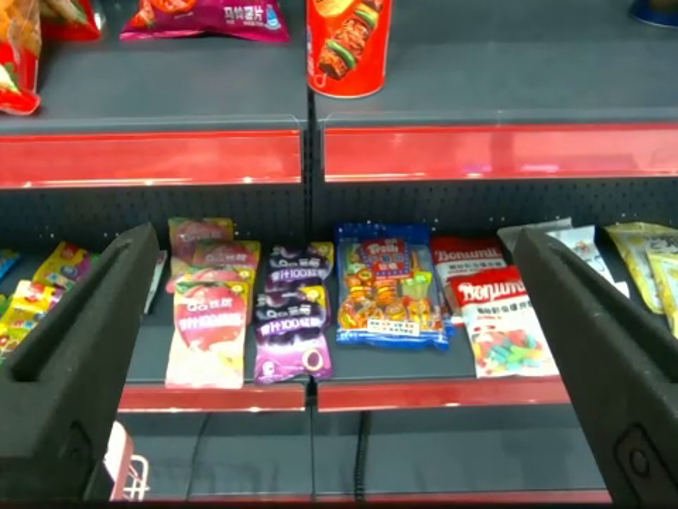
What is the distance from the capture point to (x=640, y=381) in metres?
0.084

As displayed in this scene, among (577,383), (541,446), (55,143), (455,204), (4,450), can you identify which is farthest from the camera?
(541,446)

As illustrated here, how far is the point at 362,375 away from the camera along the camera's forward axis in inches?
25.29

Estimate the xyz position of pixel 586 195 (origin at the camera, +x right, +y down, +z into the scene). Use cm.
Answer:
(43.1, -10.1, 81.9)

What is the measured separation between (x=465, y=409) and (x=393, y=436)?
17.9 cm

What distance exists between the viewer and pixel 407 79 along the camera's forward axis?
38.3cm

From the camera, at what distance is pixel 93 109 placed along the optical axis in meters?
0.343

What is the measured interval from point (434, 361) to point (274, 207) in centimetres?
35.7

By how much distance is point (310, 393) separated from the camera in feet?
2.131

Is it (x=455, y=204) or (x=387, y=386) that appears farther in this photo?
(x=455, y=204)

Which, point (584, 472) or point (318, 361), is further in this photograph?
point (584, 472)

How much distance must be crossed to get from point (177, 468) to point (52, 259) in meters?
0.489

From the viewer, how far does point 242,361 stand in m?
0.639

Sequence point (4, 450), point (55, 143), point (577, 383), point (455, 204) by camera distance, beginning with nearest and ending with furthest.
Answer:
point (4, 450) → point (577, 383) → point (55, 143) → point (455, 204)

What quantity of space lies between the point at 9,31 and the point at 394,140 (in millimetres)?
323

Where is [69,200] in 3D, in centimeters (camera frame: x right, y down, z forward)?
(-44.8, -9.1, 73.6)

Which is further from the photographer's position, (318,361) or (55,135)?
(318,361)

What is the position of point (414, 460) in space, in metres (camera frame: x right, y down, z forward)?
(0.162, 0.434, 0.962)

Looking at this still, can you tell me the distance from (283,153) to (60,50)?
27.9cm

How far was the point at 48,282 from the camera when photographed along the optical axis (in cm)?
72.2

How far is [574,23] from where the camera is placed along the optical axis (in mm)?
489

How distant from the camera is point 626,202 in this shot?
83.8 centimetres

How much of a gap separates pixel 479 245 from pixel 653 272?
0.900ft
